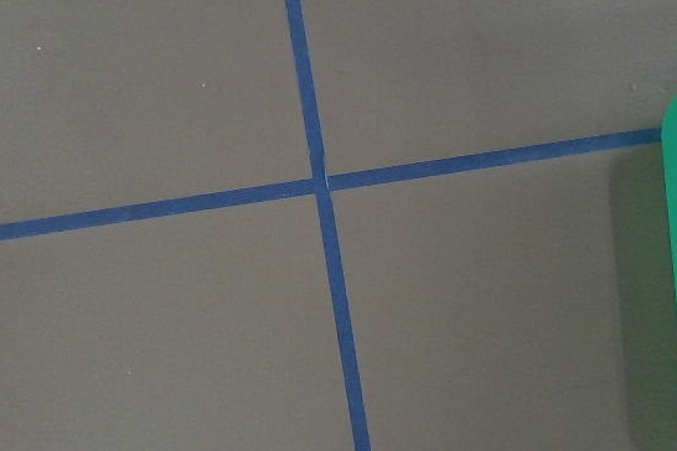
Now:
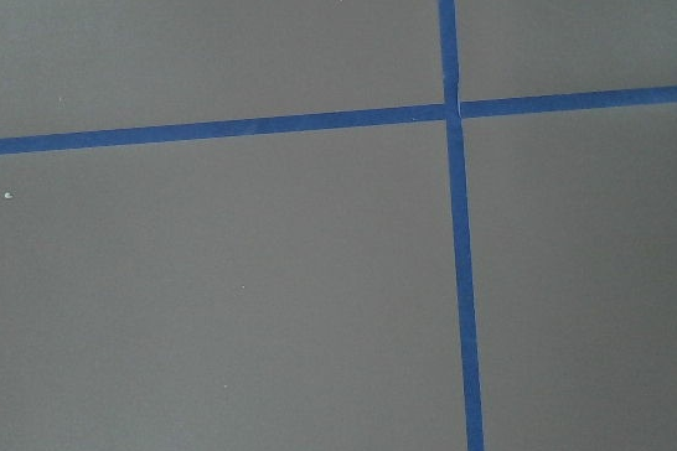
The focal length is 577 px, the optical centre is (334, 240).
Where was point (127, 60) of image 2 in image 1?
out of view
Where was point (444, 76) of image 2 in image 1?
[310, 152]
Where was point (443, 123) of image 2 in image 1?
[313, 196]
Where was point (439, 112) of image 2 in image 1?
[309, 186]
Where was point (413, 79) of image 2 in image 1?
[281, 157]
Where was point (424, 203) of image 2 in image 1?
[302, 275]
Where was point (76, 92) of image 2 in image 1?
out of view
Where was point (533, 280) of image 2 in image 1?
[411, 339]
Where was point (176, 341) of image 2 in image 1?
[66, 433]
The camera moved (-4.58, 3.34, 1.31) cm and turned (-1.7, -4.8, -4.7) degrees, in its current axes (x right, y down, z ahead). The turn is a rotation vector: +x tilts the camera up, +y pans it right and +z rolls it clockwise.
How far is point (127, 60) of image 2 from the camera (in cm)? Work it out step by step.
Same point in image 1: out of view, so can't triangulate
Depth by eye ≈ 35.5 cm
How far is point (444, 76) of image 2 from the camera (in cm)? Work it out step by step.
Same point in image 1: (310, 152)
Lens distortion: small
Corrected for the turn = (310, 152) rotated by (1.7, 4.8, 4.7) degrees = (366, 135)
Shift in x = 366 − 444 = -78 px
Pixels from centre = 366 − 334 = 32 px
Depth = (focal length × move right − pixels from centre × move ahead) / shift = (577 × (-4.58) − 32 × 1.31) / (-78) = (-2642.66 − 41.92) / (-78) = -2684.58 / (-78) = 34.4 cm
